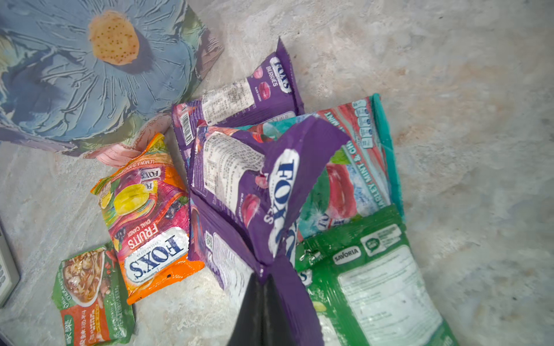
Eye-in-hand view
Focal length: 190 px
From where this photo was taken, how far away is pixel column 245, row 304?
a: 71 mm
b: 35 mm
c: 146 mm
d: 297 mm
a
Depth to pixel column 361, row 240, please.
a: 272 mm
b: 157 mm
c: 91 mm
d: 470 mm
b
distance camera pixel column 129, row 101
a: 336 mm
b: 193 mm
b
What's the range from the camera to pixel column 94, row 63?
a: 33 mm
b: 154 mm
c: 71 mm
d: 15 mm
b
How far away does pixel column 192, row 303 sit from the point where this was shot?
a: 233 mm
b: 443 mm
a
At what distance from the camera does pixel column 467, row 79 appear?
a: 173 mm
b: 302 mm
a
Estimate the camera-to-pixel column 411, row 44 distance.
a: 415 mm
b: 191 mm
b
